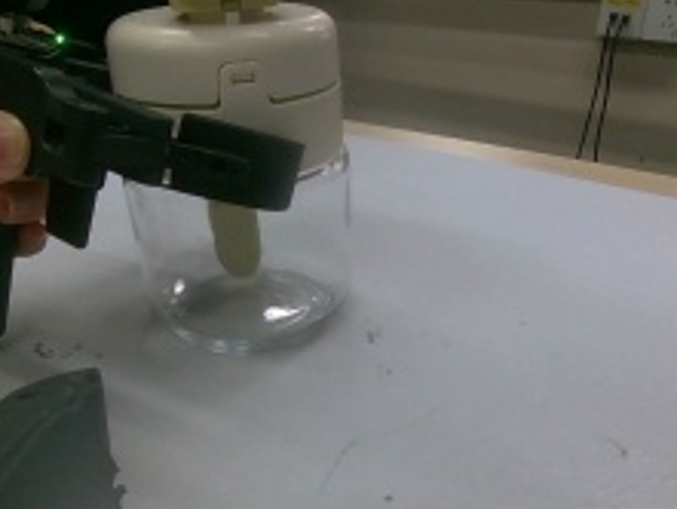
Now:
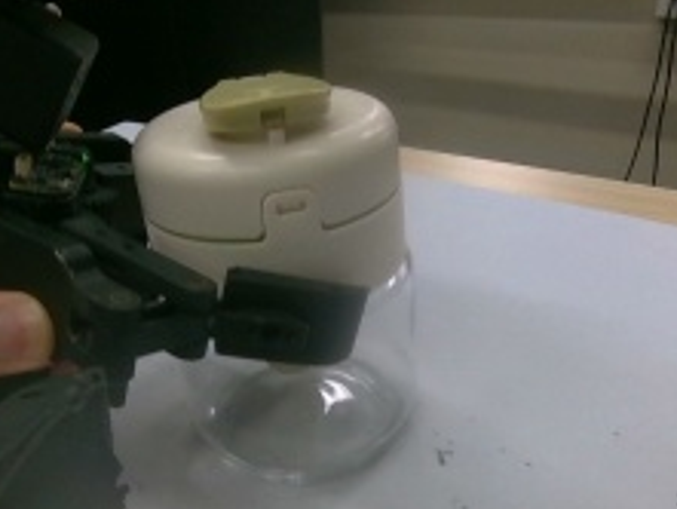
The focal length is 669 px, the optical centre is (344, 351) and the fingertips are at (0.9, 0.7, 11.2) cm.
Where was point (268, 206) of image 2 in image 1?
[223, 75]
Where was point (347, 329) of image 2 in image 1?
[285, 177]
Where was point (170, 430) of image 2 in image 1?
[130, 314]
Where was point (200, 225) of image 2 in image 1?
[163, 92]
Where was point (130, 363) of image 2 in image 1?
[98, 176]
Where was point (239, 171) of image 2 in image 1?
[200, 44]
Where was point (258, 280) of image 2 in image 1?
[210, 123]
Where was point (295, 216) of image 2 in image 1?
[247, 87]
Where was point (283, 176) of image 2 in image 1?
[237, 50]
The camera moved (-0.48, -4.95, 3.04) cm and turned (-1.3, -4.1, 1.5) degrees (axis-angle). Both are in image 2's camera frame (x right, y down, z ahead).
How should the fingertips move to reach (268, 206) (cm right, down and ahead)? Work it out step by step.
Same point in image 1: (223, 75)
Lens distortion: small
Corrected for the turn = (223, 75) rotated by (1.3, 4.1, -1.5) degrees = (264, 63)
Disparity in y = 63 - 206 = -143 px
Pixels from centre = 63 - 351 = -288 px
Depth = (focal length * move down - pixels from centre * move ahead) / disparity = (669 * (-4.95) - (-288) * 3.04) / (-143) = (-3311.55 - (-875.52)) / (-143) = -2436.03 / (-143) = 17.0 cm
Right of the camera = (x - centre x) * depth / focal length = (268 - 344) * 17.0 / 669 = -1.9 cm
Down from the camera = (y - centre y) * depth / focal length = (206 - 351) * 17.0 / 669 = -3.7 cm
Offset = (right, down, depth) - fingertips = (-1.9, -3.7, 17.0) - (0.9, 0.7, 11.2) = (-2.8, -4.4, 5.8) cm
If I closed now, would that point be between the fingertips? no
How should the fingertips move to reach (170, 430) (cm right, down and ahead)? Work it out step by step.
Same point in image 1: (130, 314)
Lens distortion: small
Corrected for the turn = (130, 314) rotated by (1.3, 4.1, -1.5) degrees = (180, 305)
Disparity in y = 305 - 430 = -125 px
Pixels from centre = 305 - 351 = -46 px
Depth = (focal length * move down - pixels from centre * move ahead) / disparity = (669 * (-4.95) - (-46) * 3.04) / (-125) = (-3311.55 - (-139.84)) / (-125) = -3171.71 / (-125) = 25.4 cm
Right of the camera = (x - centre x) * depth / focal length = (170 - 344) * 25.4 / 669 = -6.6 cm
Down from the camera = (y - centre y) * depth / focal length = (430 - 351) * 25.4 / 669 = 3.0 cm
Offset = (right, down, depth) - fingertips = (-6.6, 3.0, 25.4) - (0.9, 0.7, 11.2) = (-7.5, 2.3, 14.2) cm
If I closed now, would that point be between the fingertips? no
